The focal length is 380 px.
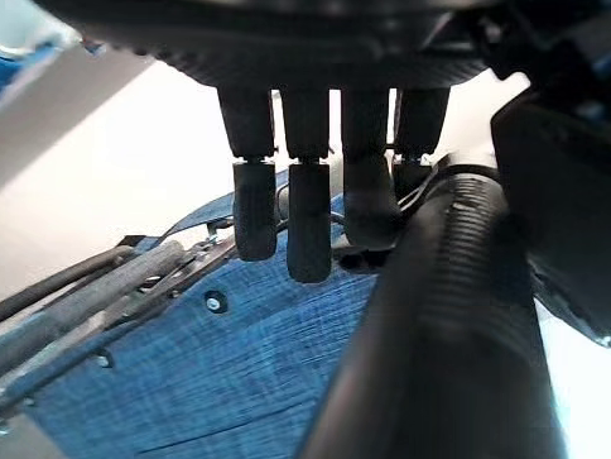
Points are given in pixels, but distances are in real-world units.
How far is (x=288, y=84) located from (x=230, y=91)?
0.03m

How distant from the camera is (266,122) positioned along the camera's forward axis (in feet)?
0.41

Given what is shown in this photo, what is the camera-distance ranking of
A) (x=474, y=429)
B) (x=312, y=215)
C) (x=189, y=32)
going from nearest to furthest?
(x=474, y=429)
(x=189, y=32)
(x=312, y=215)

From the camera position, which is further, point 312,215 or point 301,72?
point 312,215

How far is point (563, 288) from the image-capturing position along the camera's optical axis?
7.2cm

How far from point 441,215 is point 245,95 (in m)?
0.07

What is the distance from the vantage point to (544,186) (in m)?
0.06

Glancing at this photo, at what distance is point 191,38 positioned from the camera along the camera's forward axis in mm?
61

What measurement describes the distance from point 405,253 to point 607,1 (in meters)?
0.04

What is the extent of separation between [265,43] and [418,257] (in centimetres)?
4.2

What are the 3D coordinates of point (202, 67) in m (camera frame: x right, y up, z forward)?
(-0.019, 0.030, 0.074)

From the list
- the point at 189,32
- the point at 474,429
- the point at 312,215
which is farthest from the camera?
the point at 312,215

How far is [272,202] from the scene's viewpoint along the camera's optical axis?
137 millimetres

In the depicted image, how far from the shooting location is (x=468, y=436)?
0.04m

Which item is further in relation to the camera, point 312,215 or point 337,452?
point 312,215

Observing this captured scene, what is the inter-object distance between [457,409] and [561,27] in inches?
2.00

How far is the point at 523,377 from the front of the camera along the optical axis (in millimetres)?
44

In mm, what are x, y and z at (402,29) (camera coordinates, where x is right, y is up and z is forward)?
(15, 30, 57)

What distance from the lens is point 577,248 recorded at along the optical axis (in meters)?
0.06

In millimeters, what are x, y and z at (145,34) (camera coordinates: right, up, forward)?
(-24, 30, 61)

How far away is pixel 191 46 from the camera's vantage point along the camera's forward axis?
63 millimetres

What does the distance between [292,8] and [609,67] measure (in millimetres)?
44

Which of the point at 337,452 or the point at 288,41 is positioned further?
the point at 288,41
